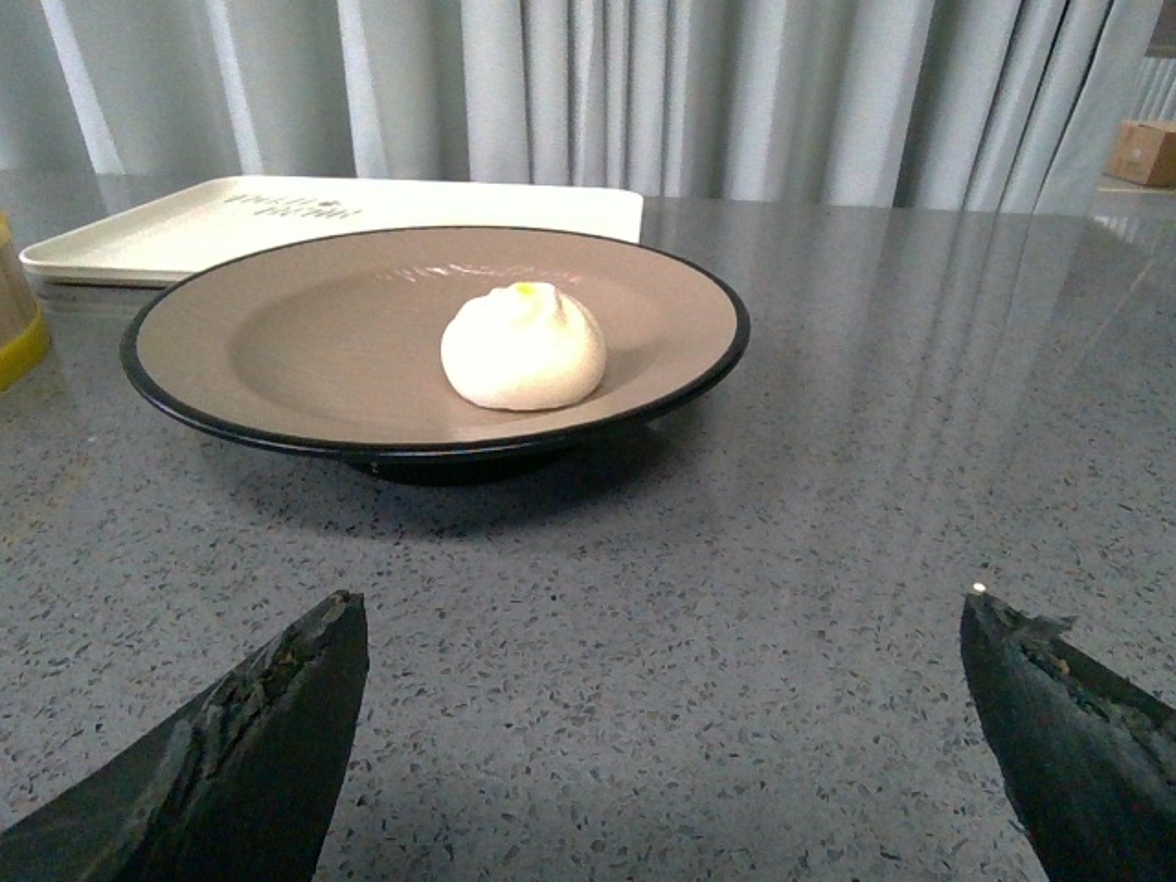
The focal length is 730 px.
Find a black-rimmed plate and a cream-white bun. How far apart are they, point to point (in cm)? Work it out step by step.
Black-rimmed plate: pixel (223, 339), depth ≈ 26.5 cm
Cream-white bun: pixel (524, 348), depth ≈ 24.6 cm
Difference in the image plane ≈ 11.2 cm
Depth difference = 26.5 − 24.6 = 1.9 cm
Straight-line distance = √(difference in the image plane² + depth difference²) = √(11.2² + 1.9²) = 11.4 cm
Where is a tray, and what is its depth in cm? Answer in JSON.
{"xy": [278, 210], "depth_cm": 61.9}
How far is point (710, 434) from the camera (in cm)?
29.9
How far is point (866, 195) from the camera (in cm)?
68.4
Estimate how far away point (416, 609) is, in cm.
20.7
